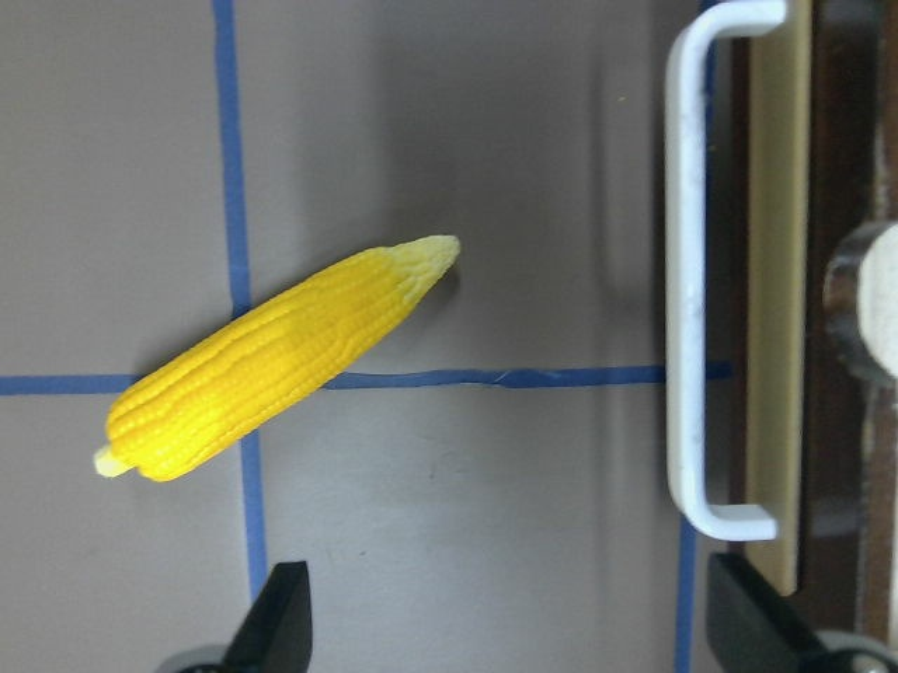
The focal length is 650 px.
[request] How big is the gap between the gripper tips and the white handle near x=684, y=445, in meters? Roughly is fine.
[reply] 0.09 m
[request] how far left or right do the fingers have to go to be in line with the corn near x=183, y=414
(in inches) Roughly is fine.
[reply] left 5 in
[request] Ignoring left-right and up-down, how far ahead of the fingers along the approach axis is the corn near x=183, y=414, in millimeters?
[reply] 125 mm
